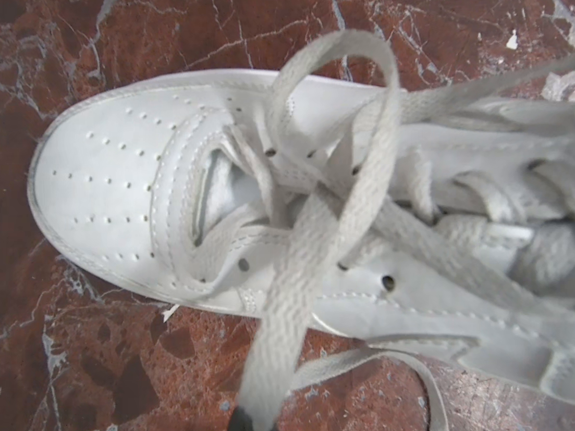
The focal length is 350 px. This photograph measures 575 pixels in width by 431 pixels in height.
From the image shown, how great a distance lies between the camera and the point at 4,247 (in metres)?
0.169

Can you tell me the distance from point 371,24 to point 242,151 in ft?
0.380

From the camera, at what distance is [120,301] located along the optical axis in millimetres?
169

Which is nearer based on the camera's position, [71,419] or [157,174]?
[157,174]

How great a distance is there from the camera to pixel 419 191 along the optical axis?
84 mm

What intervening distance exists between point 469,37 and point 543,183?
0.130 m

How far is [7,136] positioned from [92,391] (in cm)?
13.1

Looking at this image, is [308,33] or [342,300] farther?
[308,33]

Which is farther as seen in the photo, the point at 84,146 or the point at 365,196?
the point at 84,146

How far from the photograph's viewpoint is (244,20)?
177 millimetres

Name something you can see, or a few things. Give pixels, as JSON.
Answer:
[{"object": "flat white lace", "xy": [296, 261]}]

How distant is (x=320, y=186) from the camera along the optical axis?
90mm

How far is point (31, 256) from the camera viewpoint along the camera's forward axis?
6.66 inches

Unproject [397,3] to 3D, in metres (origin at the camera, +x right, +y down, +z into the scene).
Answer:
(0.052, -0.096, 0.179)

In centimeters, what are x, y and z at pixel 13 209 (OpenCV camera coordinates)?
(-14.4, -0.3, 17.0)

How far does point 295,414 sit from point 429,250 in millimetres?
127

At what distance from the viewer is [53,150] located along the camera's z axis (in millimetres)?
121

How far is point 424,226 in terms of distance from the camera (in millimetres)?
79
